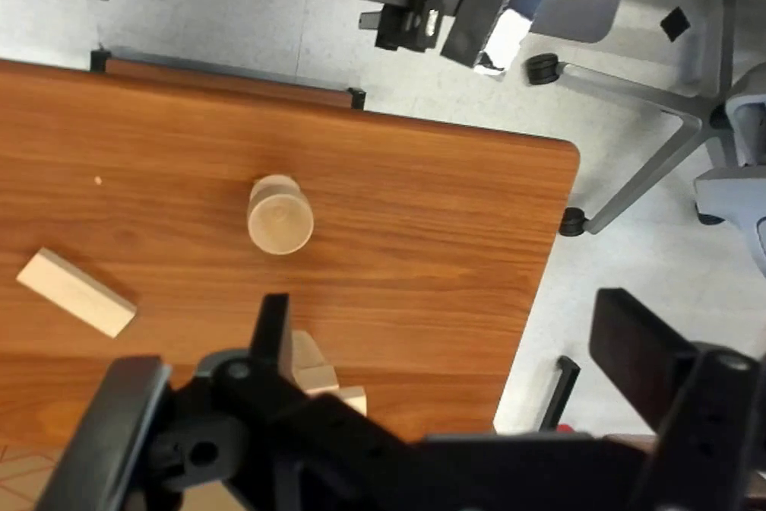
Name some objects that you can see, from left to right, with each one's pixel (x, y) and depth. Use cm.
light wooden block: [47, 274], 43.9 cm
wooden cylinder: [280, 217], 39.4 cm

